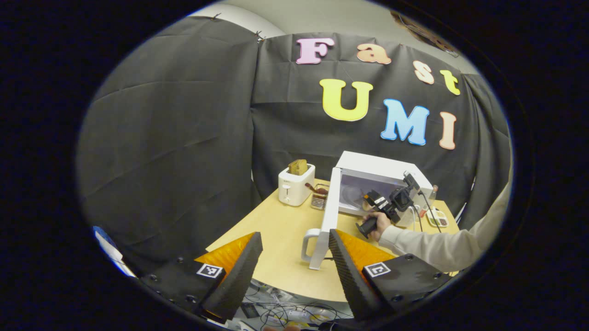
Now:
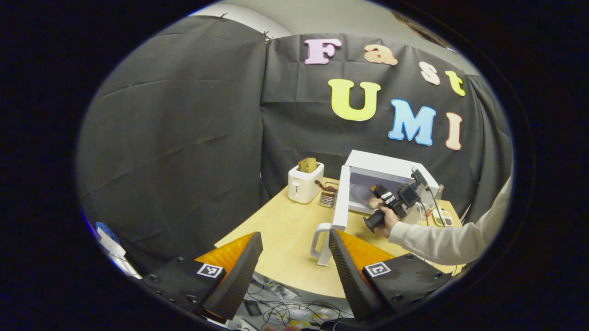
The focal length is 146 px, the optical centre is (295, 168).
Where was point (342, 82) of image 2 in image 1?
[333, 82]
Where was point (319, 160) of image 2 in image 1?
[310, 161]
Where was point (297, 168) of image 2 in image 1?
[287, 170]
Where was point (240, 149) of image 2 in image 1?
[231, 151]
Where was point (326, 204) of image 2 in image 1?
[317, 207]
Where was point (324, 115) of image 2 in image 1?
[315, 115]
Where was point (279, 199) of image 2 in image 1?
[270, 202]
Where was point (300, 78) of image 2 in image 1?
[291, 78]
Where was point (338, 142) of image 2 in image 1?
[329, 143]
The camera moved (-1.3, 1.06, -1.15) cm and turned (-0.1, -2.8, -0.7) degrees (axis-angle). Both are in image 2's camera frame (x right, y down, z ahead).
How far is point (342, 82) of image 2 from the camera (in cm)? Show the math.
In image 1: (333, 82)
Lens distortion: too large to triangulate
Estimated depth ~ 82.7 cm
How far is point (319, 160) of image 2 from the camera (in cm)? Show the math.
In image 1: (310, 161)
Lens distortion: small
Corrected for the turn = (310, 161) rotated by (0.1, 2.8, 0.7) degrees = (317, 161)
Parallax in x = 317 - 319 = -2 px, too small to triangulate
Estimated depth ~ 107.4 cm
